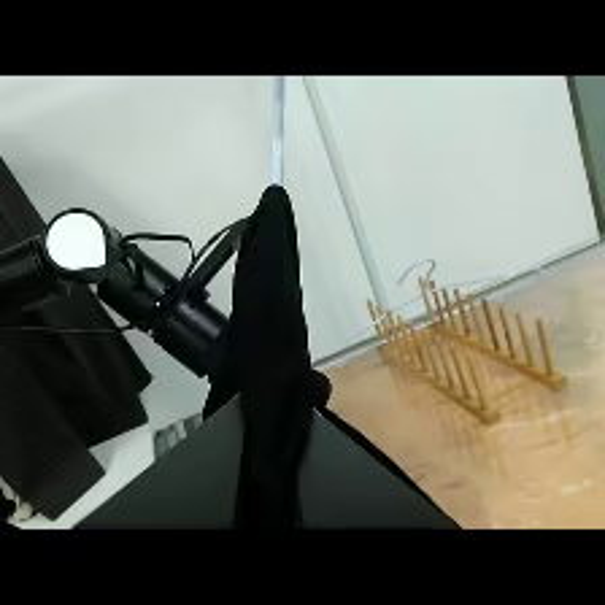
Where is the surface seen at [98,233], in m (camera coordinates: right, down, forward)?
(-0.174, -0.109, 0.658)

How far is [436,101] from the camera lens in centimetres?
116.1

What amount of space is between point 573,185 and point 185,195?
777mm

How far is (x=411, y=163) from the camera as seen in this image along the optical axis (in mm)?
1190

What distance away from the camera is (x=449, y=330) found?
1.108m

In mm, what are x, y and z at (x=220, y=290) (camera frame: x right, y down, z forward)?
(-83, -89, 1222)

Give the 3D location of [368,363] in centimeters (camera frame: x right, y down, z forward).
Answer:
(19.5, 5.1, 112.9)

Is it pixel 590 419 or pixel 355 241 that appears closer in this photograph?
pixel 590 419

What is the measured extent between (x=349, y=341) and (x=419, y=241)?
9.63 inches

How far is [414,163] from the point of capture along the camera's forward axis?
3.906ft

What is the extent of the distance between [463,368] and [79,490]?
25.59 inches

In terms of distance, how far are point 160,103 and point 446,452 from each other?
0.759 meters

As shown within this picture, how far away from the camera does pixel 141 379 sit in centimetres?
131.8

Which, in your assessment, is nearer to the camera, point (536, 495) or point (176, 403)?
point (536, 495)

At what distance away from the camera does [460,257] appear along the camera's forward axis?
126.3 centimetres

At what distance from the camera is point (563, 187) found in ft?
4.092

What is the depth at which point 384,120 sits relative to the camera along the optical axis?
1159mm

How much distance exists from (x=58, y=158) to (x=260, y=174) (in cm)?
36.4

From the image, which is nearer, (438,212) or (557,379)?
(557,379)

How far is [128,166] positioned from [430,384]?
0.653 meters

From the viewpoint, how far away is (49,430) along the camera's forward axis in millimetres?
994
